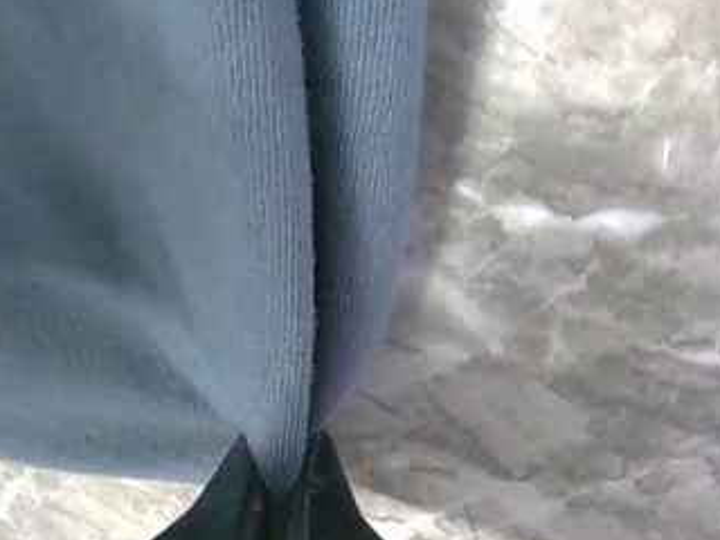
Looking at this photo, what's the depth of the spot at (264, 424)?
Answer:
4.6 in.
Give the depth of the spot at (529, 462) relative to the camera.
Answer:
5.1 in.
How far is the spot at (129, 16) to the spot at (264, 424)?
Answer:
2.1 in.
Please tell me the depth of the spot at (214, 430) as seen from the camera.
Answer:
5.6 in.
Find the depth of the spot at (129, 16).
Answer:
4.0 in.
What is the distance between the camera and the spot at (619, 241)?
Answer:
4.1 in.
